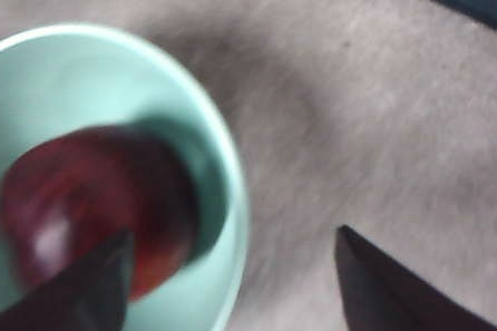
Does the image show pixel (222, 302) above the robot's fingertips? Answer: No.
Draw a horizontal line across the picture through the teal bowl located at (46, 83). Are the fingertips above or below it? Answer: The fingertips appear below the teal bowl located at (46, 83) in the picture.
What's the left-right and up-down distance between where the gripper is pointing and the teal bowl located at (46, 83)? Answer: Move the gripper 63 mm left and 24 mm up.
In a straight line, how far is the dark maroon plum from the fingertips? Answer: 51 mm.
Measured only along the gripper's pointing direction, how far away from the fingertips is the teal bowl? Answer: Something like 59 mm.
